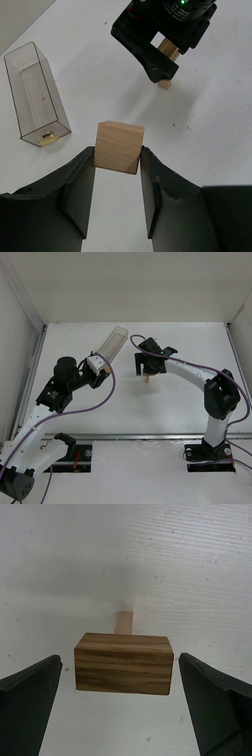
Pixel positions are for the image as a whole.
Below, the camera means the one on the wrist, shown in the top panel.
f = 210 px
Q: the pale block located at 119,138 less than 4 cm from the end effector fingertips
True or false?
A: true
